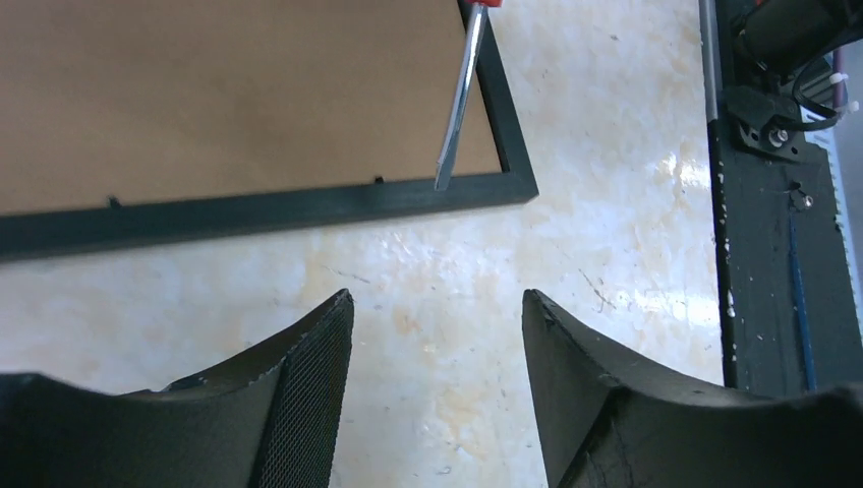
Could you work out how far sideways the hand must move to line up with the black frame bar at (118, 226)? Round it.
5 in left.
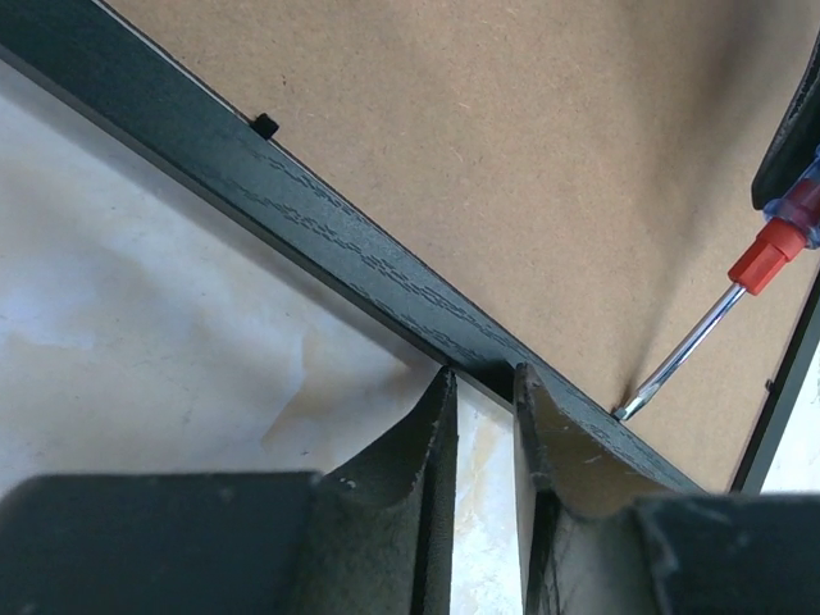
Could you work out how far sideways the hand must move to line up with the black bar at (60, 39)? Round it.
3 in left.
